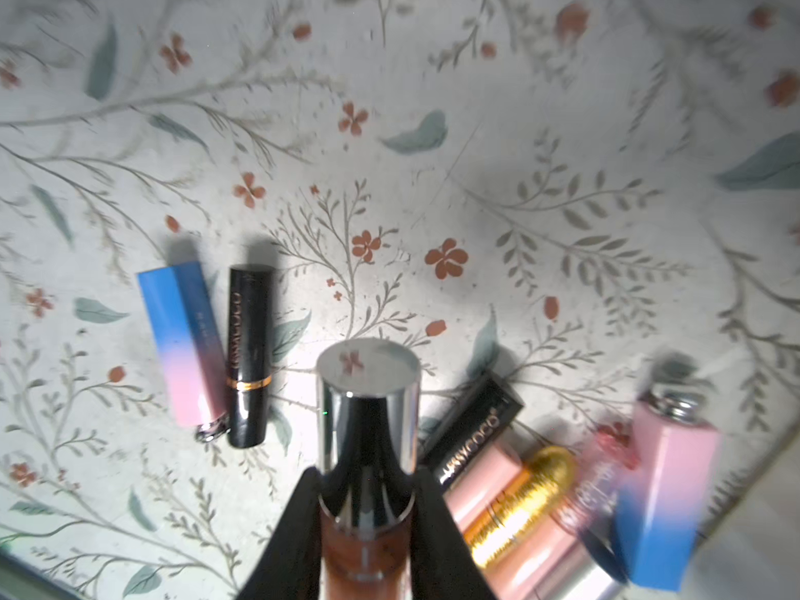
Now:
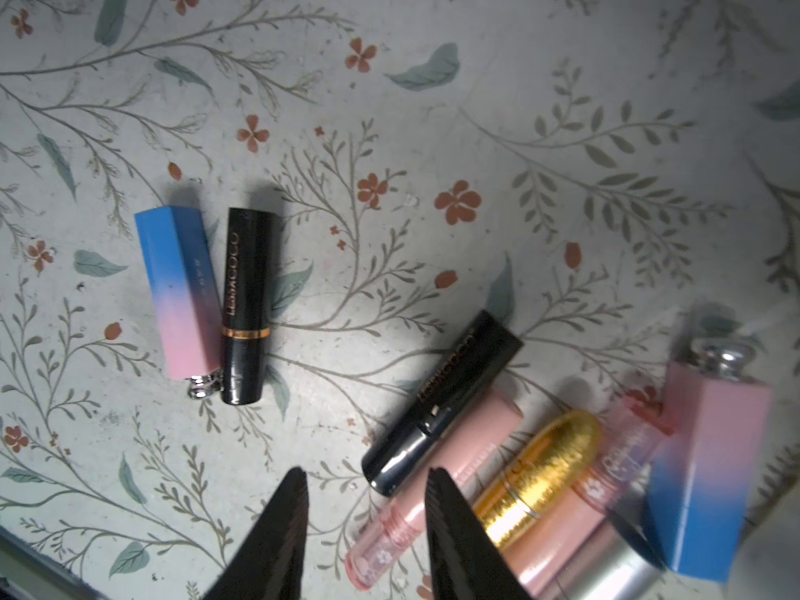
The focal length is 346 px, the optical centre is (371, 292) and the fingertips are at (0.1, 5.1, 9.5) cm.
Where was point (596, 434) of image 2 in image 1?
[570, 469]
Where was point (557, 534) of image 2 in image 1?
[535, 554]
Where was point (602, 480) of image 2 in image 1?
[575, 508]
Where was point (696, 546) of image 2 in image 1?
[653, 562]
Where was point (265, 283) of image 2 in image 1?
[265, 331]
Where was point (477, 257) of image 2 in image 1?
[464, 308]
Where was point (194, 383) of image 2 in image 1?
[202, 427]
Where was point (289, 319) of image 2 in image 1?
[289, 364]
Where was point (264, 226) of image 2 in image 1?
[264, 281]
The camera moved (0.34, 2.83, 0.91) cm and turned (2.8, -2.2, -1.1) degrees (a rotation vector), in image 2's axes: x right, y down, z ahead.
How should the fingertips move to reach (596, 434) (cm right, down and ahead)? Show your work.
Match in image 1: (570, 469)
Lens distortion: small
Corrected for the turn = (570, 469) rotated by (-2.8, 2.2, 1.1) degrees = (590, 500)
Shift in y = 500 - 434 = 66 px
Pixels from centre = 500 - 292 = 208 px
Depth = (focal length * move down - pixels from centre * move ahead) / shift = (346 * 2.83 - 208 * 0.91) / 66 = (979.18 - 189.28) / 66 = 789.9 / 66 = 12.0 cm
Right of the camera ≈ 7.8 cm
Down from the camera ≈ 4.6 cm
From the fingertips = (right, down, depth) - fingertips = (7.8, 4.6, 12.0) - (0.1, 5.1, 9.5) = (7.7, -0.5, 2.5) cm
Between the fingers? no
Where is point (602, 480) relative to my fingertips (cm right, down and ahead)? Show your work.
Match in image 1: (575, 508)
Lens distortion: small
Corrected for the turn = (575, 508) rotated by (-2.8, 2.2, 1.1) degrees = (596, 542)
Shift in y = 542 - 480 = 62 px
Pixels from centre = 542 - 292 = 250 px
Depth = (focal length * move down - pixels from centre * move ahead) / shift = (346 * 2.83 - 250 * 0.91) / 62 = (979.18 - 227.5) / 62 = 751.68 / 62 = 12.1 cm
Right of the camera ≈ 8.1 cm
Down from the camera ≈ 6.2 cm
From the fingertips = (right, down, depth) - fingertips = (8.1, 6.2, 12.1) - (0.1, 5.1, 9.5) = (8.0, 1.1, 2.6) cm
Between the fingers? no
